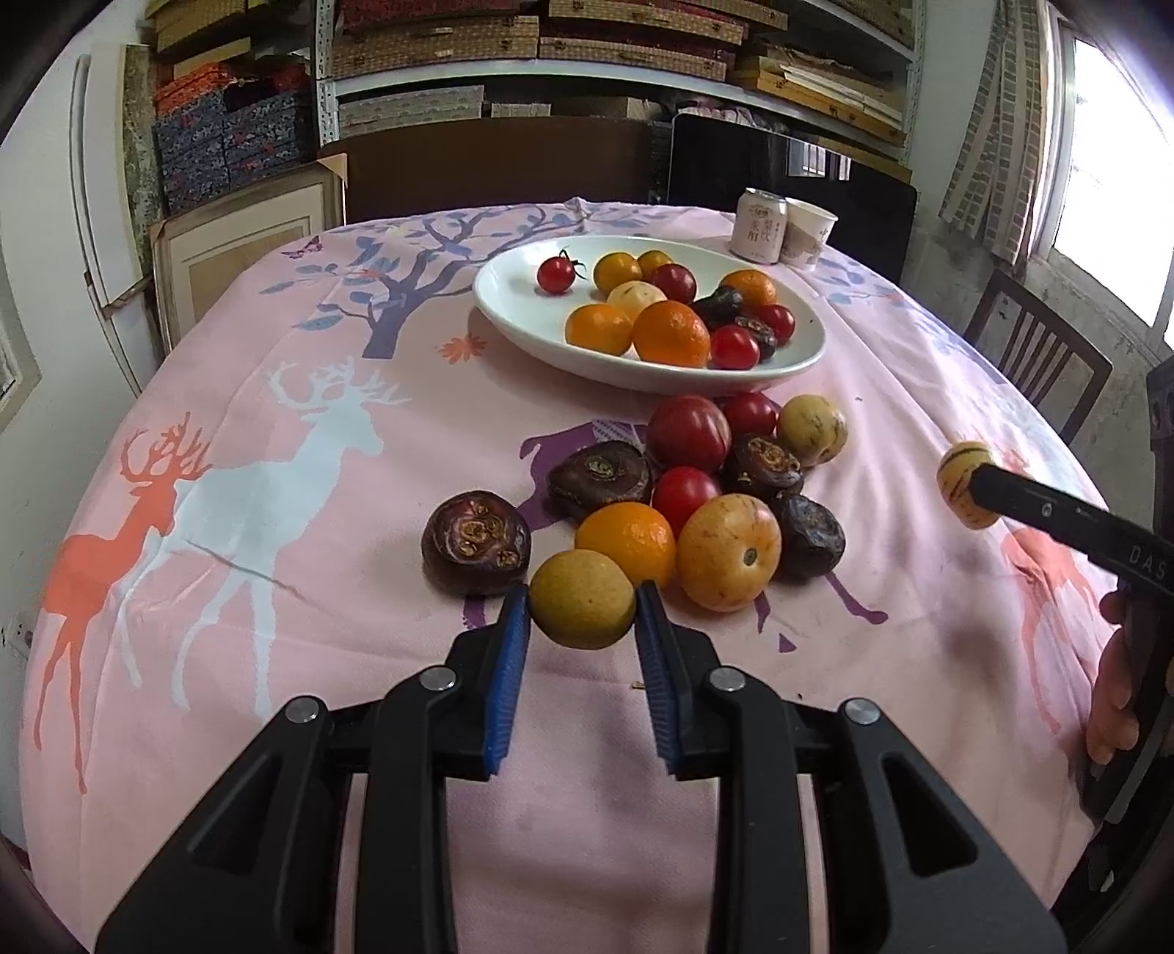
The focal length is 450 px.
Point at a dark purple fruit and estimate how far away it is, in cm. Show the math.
Pixel: (475, 544)
Opposite edges: (421, 543), (530, 543)
Apparent size = 530 − 421 = 109 px
Real size ≈ 4.0 cm
Depth = focal length × real size / apparent size = 450 × 4.0 / 109 = 16.5 cm
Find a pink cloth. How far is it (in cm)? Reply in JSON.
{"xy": [263, 551], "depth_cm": 16.2}
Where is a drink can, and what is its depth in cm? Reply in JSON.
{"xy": [760, 223], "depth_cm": 44.4}
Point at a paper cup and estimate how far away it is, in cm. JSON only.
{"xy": [808, 223], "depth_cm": 43.7}
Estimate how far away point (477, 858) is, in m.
0.096
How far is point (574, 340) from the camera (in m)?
0.247
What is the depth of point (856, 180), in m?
0.990
